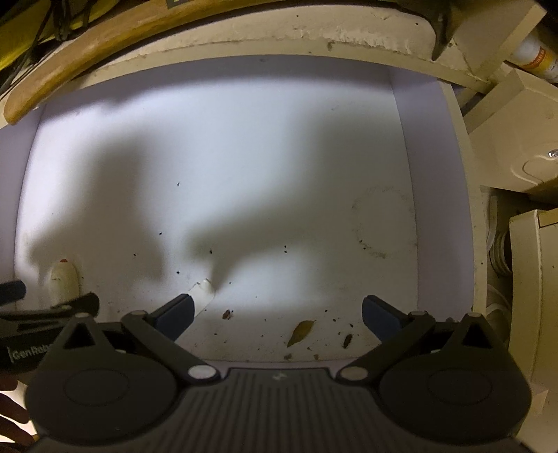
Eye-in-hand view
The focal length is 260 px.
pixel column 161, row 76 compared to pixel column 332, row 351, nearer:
pixel column 332, row 351
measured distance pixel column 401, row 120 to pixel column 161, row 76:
9.1 inches
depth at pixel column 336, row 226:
7.3 inches
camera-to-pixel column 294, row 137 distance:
7.6 inches
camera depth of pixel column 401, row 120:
7.7 inches
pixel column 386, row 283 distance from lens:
7.1 inches
